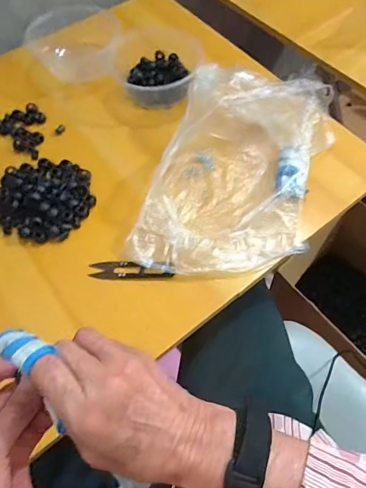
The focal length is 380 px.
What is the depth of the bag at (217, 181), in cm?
49.4
